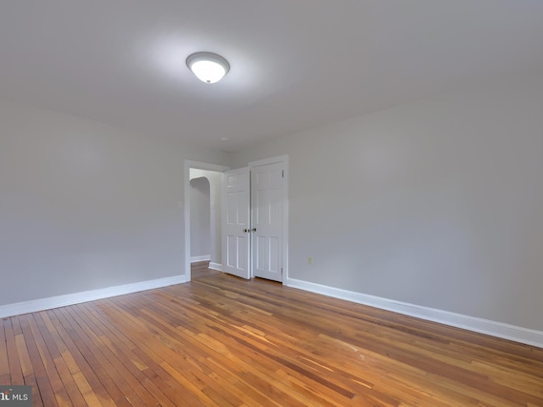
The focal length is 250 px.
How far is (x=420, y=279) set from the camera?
115 inches

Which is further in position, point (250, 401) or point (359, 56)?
point (359, 56)

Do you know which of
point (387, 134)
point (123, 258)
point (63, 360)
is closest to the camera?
point (63, 360)

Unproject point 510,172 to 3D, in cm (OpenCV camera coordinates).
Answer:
(230, -30, 244)

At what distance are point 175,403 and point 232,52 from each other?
2575 mm

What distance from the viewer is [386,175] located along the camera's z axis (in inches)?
126

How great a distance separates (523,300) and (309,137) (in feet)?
10.1

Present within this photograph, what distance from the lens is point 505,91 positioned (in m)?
2.47

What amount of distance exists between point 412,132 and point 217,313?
3.18 metres

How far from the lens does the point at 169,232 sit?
433 cm

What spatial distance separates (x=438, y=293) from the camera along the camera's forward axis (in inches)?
110

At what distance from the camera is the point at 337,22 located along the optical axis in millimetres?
1757

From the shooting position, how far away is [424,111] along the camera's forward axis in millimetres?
2911

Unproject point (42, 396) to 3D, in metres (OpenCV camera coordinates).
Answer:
(-1.50, 1.26, 1.64)

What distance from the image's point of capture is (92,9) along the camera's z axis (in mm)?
1627

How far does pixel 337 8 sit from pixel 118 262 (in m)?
4.07

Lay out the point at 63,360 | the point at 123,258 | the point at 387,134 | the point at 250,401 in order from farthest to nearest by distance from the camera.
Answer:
1. the point at 123,258
2. the point at 387,134
3. the point at 63,360
4. the point at 250,401

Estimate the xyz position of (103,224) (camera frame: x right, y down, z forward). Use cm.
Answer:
(-244, 30, 365)

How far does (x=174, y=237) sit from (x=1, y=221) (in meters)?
2.09

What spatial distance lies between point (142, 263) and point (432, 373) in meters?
3.91

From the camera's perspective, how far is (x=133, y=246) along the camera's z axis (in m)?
3.93

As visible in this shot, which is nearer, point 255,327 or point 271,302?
point 255,327

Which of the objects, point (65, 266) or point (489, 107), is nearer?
point (489, 107)
